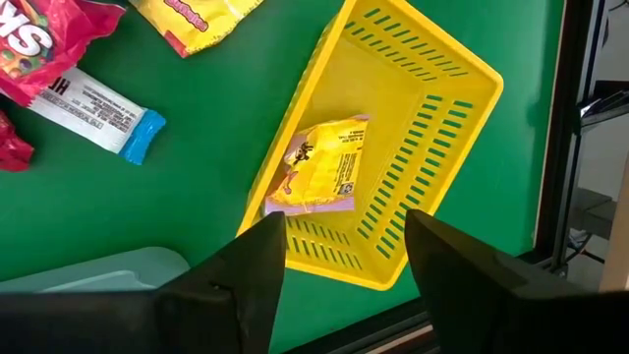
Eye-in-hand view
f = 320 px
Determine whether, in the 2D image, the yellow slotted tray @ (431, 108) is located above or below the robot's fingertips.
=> above
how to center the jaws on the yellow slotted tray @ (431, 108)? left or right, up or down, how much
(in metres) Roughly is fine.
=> 0.07 m right, 0.02 m up
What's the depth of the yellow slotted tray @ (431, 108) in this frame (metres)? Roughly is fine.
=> 0.23 m
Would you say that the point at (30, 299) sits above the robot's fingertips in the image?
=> no
